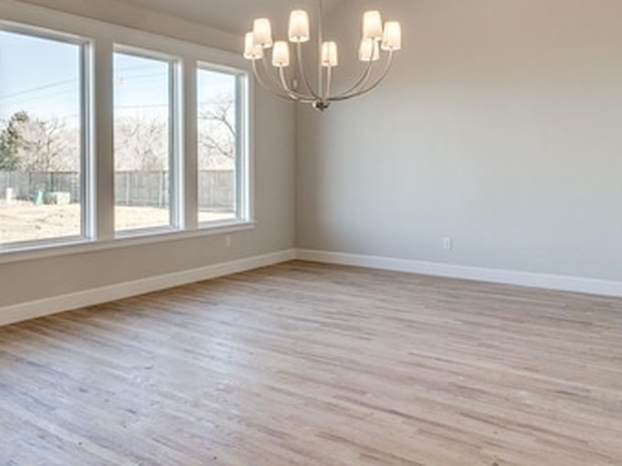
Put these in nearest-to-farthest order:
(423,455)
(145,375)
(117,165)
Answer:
(423,455) → (145,375) → (117,165)

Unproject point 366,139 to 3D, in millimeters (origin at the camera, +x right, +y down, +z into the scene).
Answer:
(675, -1214, 7008)

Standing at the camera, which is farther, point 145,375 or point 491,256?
point 491,256

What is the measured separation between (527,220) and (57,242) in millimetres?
4829

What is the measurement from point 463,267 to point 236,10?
3945 mm

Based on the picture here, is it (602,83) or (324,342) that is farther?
(602,83)

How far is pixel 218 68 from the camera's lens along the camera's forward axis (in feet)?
20.9

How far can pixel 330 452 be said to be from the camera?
2.59 metres

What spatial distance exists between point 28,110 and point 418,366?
3712 millimetres

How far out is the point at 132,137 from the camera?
5401mm

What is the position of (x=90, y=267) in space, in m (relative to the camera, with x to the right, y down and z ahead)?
(-2.09, 0.32, 4.99)

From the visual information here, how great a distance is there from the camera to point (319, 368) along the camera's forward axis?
3628 mm

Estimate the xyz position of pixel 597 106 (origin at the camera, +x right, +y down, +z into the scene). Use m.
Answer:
(2.83, -1.30, 5.79)

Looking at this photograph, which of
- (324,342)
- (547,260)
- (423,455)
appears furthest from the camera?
(547,260)

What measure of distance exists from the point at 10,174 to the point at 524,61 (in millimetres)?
5298

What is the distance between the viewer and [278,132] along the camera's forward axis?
7.33 metres

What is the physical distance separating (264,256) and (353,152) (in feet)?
5.88

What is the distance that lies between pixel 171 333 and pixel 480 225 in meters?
3.82

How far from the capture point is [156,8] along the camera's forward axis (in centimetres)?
532

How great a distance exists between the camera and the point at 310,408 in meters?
3.03

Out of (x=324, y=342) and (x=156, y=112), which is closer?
(x=324, y=342)

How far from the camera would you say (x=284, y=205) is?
7.54m

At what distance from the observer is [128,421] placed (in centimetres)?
276
